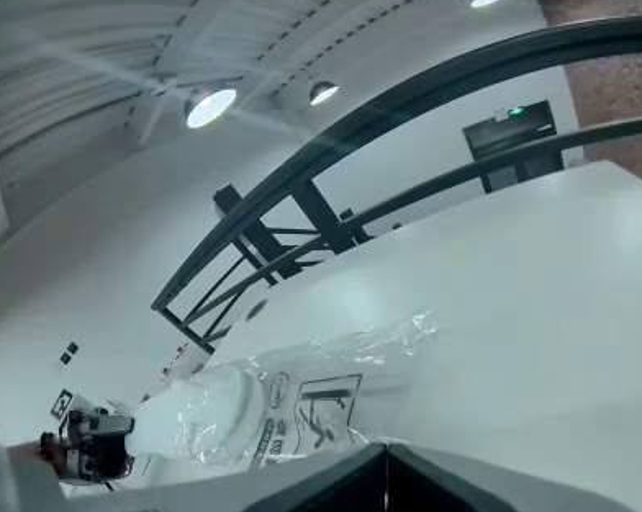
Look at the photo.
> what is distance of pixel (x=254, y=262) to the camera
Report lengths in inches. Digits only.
89.4
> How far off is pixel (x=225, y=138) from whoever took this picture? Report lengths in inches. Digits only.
171.1
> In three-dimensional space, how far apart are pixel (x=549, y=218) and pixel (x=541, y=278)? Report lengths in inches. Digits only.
4.0
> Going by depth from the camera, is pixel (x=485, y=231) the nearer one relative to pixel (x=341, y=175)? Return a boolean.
true
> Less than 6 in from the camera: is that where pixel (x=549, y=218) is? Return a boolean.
false
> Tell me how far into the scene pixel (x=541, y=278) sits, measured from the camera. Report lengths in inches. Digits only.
5.7
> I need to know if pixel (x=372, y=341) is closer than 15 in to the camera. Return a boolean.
true
